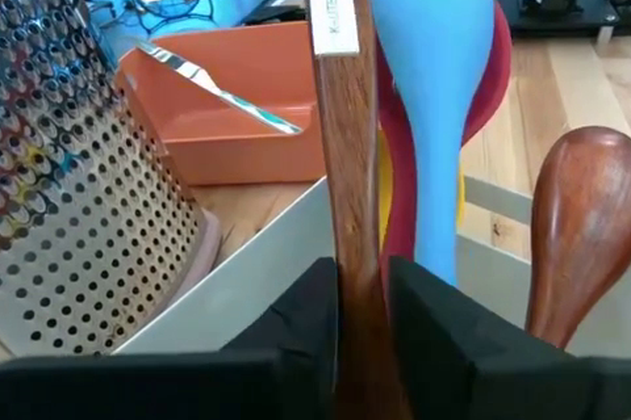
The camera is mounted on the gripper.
1. With x increasing to the right across the image, is the x-coordinate of the wooden spoon at (585, 225) less than that of the wooden handle at (346, 159)?
no
2. After turning the image 90 degrees counterclockwise, is the wooden spoon at (585, 225) below or above the wooden handle at (346, 159)?
above
3. Which half of the photo could you skip when looking for the blue spoon at (438, 106), right or left?
left
4. To slide the blue spoon at (438, 106) to the nearest side edge of the photo, which way should it move, left or right?
right
